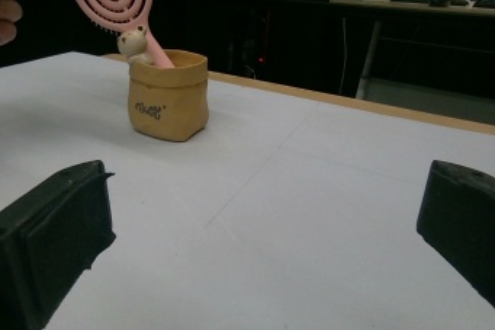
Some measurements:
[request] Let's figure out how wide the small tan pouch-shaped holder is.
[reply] 3.0 in
